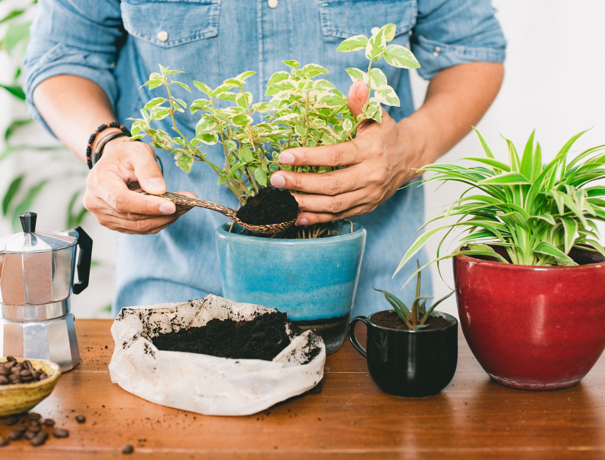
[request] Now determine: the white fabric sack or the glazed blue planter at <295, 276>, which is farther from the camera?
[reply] glazed blue planter
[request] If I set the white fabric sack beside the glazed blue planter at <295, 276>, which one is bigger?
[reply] white fabric sack
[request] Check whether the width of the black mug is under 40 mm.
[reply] No
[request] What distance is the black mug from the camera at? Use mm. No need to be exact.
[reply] 600
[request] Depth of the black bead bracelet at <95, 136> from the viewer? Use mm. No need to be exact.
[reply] 847
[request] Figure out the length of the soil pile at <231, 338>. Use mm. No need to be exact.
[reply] 132
